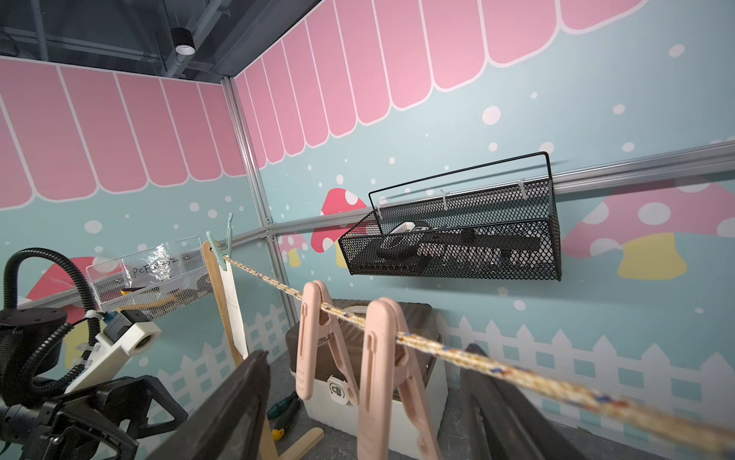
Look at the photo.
* **the teal clothespin at 218,256 approach depth from fingertips:** 255 millimeters
* **end effector tip to the beige clothespin at 389,371 distance:** 10 millimeters
* **the teal clothespin at 218,256 lateral position vs fingertips:** Left: 214 millimeters
